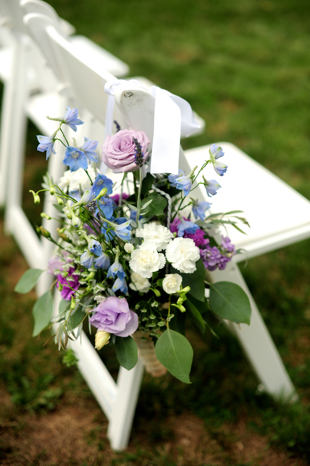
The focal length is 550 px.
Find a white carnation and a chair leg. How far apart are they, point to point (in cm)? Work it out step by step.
White carnation: at (76, 179), depth: about 79.3 cm
Chair leg: at (258, 342), depth: about 102.0 cm
Offset in the image plane: about 41.0 cm
Depth offset = 102.0 - 79.3 = 22.7 cm
Total distance = sqrt(offset in the image plane^2 + depth offset^2) = sqrt(41.0^2 + 22.7^2) = 46.9 cm
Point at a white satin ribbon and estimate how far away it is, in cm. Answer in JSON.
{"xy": [164, 125], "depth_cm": 69.2}
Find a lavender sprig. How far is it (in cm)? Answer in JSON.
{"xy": [138, 153], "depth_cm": 67.7}
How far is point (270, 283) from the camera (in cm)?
138.9
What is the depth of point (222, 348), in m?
1.25
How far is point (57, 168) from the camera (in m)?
1.21
